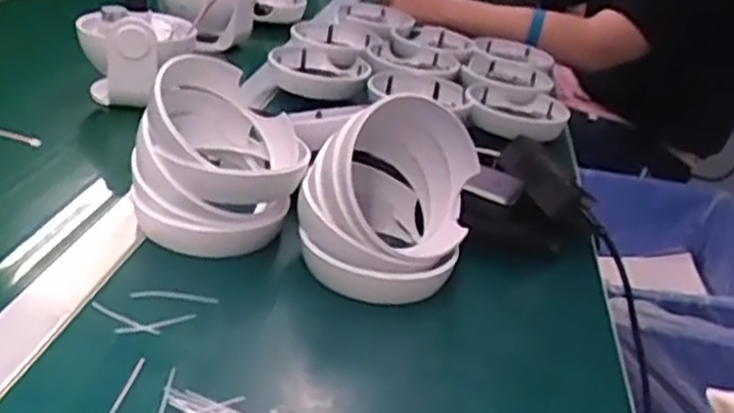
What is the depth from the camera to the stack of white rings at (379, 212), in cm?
54.7
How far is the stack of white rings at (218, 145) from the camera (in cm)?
56.2
